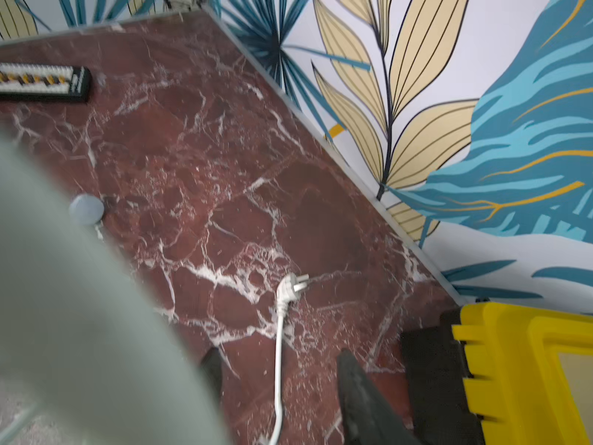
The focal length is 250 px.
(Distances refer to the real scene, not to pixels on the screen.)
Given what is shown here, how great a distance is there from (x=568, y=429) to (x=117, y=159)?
1.873 feet

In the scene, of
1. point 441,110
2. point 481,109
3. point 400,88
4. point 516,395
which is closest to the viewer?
point 516,395

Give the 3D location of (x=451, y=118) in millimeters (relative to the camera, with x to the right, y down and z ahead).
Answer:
(209, -133, 356)

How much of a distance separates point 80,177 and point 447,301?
60.8 cm

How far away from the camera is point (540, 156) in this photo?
0.308 metres

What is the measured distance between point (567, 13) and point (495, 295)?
0.341m

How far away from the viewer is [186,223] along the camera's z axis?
369 mm

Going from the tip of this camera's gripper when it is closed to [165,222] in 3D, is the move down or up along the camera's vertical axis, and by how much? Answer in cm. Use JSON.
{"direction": "up", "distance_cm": 4.9}

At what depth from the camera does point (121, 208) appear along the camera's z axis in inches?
13.80

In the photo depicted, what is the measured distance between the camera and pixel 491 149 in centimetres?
33.9

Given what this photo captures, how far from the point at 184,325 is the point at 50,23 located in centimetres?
67.5

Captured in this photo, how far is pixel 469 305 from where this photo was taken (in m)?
0.272

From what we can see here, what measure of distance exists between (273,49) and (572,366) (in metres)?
0.622

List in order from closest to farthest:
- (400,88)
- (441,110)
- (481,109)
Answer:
(481,109)
(441,110)
(400,88)

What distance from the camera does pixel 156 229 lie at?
353mm

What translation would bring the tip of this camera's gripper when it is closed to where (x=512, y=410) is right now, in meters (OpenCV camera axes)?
(0.181, 0.093, 0.123)

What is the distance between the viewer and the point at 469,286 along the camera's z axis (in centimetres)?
44.7

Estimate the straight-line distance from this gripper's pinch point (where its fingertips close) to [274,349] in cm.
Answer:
26.1

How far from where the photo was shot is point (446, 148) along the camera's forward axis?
377mm

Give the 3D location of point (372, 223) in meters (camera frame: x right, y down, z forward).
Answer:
(0.133, 0.001, 0.458)

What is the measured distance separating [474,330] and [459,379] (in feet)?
0.154

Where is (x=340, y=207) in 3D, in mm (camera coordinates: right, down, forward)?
(77, -25, 453)

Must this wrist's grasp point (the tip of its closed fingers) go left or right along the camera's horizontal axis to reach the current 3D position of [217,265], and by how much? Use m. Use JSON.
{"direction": "left", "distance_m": 0.109}

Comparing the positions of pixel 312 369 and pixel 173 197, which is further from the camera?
pixel 173 197

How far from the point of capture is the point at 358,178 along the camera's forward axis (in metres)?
0.514

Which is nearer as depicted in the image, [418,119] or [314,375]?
[314,375]

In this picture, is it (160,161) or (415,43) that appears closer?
(415,43)
